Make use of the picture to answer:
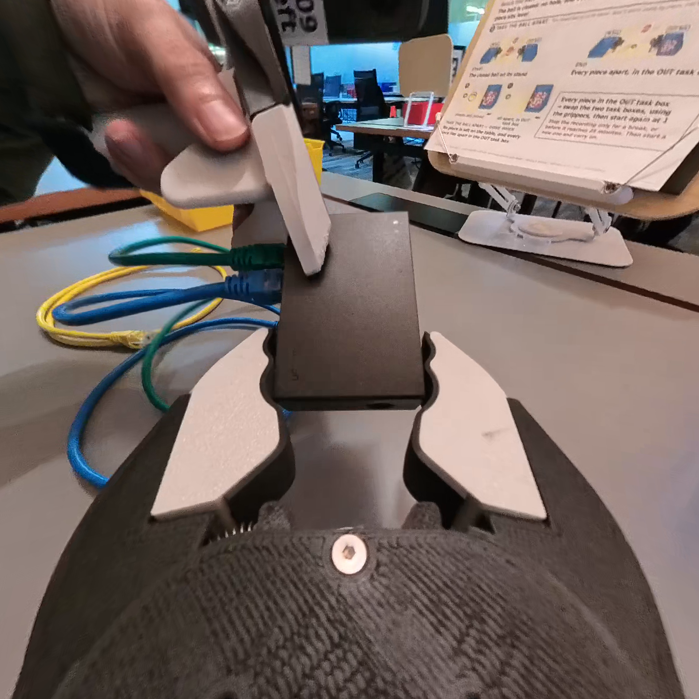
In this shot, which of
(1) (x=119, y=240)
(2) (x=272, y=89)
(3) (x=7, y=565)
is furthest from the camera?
(1) (x=119, y=240)

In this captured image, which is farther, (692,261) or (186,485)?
(692,261)

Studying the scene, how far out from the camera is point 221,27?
10.3 cm

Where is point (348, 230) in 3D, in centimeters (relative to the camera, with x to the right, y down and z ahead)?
(0.0, -5.1, 12.7)

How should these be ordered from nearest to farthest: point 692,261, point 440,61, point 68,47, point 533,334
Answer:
point 68,47 → point 533,334 → point 692,261 → point 440,61

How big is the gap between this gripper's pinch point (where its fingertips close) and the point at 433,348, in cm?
4.7

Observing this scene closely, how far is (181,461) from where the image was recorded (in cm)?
6.9

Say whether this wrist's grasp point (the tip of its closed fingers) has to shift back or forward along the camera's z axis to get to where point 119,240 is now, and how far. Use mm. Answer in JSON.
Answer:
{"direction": "forward", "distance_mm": 323}

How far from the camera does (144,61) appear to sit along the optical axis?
117mm

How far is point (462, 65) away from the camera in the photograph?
0.405 metres

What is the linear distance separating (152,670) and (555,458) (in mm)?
84

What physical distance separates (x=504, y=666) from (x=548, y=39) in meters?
0.532

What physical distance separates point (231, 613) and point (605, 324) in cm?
37.4

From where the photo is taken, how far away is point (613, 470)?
0.182 metres

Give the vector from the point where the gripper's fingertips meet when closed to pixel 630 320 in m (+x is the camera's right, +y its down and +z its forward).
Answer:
(0.283, -0.021, 0.152)

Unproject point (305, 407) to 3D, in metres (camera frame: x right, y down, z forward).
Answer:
(-0.016, 0.022, 0.109)

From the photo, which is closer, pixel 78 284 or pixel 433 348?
pixel 433 348

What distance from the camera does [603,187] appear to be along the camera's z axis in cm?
28.9

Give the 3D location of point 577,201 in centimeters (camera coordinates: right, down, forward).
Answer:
(25.1, -16.2, 32.2)

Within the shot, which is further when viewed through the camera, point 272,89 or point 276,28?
point 276,28

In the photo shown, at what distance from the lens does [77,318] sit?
0.525 feet

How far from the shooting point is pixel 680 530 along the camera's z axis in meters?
0.157

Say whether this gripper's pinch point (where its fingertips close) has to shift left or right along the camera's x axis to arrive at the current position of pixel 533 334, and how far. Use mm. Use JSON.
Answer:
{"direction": "right", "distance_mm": 178}

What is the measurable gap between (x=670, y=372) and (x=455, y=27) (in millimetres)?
7102

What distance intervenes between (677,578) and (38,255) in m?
0.719

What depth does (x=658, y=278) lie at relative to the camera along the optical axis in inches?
14.13

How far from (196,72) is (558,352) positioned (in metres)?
0.308
